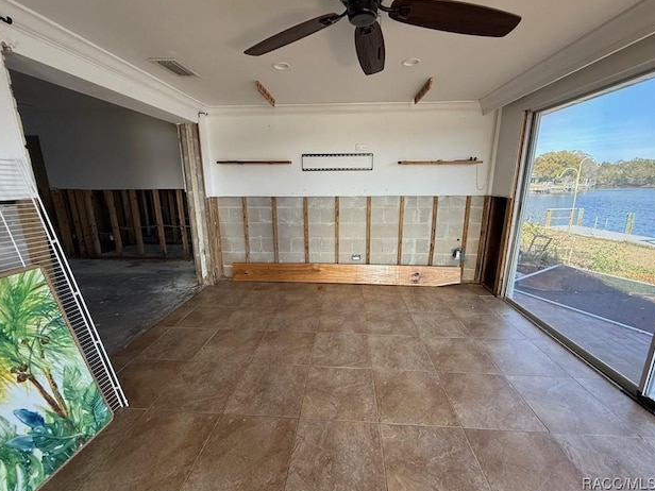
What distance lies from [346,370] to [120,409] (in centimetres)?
170

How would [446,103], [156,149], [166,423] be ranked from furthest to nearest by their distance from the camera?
[156,149]
[446,103]
[166,423]

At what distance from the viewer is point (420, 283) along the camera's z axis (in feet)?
14.3

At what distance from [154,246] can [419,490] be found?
273 inches

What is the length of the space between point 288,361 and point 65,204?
20.6ft

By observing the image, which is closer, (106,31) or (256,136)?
(106,31)

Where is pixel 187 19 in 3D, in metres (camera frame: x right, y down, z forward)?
(-0.93, -1.51, 1.87)

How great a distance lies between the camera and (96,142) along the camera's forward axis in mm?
5332

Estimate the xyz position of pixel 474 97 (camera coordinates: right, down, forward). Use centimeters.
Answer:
(194, -195, 365)

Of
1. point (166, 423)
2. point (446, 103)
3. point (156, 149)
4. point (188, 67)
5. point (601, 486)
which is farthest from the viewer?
point (156, 149)

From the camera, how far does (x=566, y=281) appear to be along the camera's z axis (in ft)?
10.1

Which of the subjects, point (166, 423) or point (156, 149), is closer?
point (166, 423)

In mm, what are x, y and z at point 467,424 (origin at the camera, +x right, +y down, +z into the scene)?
(941, 1202, 1882)

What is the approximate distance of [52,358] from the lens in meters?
1.68

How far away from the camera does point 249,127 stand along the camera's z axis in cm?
422

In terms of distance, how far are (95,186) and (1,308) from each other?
5.19 m

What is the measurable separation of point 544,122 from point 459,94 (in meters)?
1.02

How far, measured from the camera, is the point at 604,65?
2.23m

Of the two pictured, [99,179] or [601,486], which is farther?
[99,179]

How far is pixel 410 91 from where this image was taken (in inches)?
134

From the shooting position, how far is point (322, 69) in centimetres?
272

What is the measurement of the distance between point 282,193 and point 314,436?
3338 millimetres

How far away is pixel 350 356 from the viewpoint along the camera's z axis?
2.61 m
